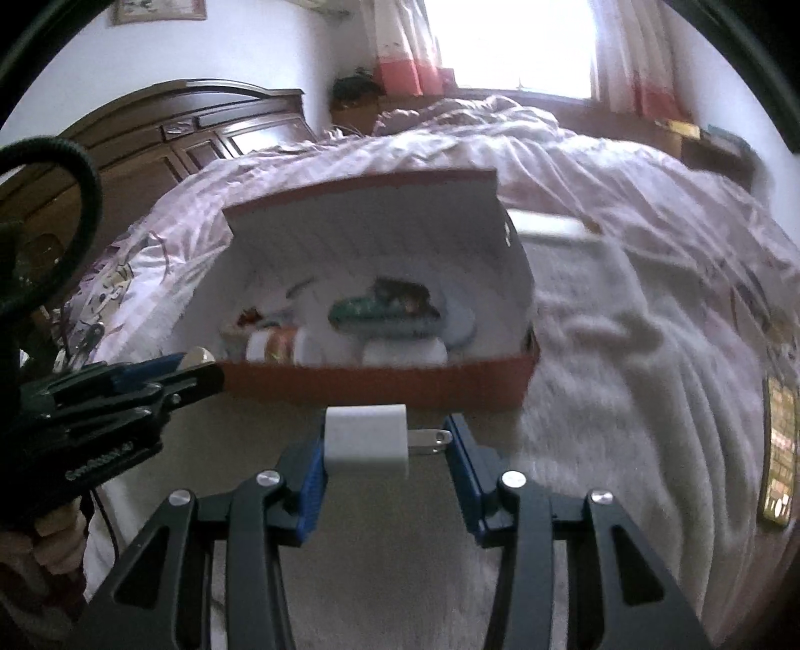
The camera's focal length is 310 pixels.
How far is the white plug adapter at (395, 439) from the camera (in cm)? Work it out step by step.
Physical size ≈ 4.4 cm
Endpoints: (323, 439), (450, 440)
Size in pixels = √((450 − 323)² + (440 − 439)²) = 127 px
Depth = focal length × physical size / size in pixels = 310 × 4.4 / 127 = 10.7 cm
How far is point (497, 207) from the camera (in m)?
0.233
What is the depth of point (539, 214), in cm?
33.3
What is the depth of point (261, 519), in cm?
5.9
